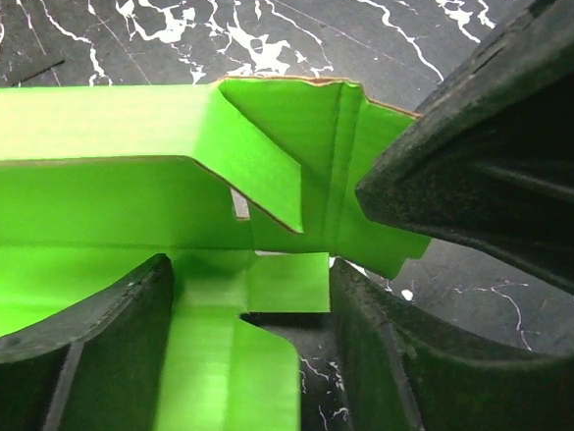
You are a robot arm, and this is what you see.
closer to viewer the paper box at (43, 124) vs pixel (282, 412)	the paper box at (43, 124)
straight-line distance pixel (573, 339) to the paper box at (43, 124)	0.19 metres
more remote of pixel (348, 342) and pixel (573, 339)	pixel (573, 339)
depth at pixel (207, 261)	0.15 metres
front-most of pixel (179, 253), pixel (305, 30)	pixel (179, 253)
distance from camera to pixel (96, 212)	0.13 metres
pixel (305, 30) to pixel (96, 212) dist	0.14 metres
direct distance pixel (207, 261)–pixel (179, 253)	0.01 metres
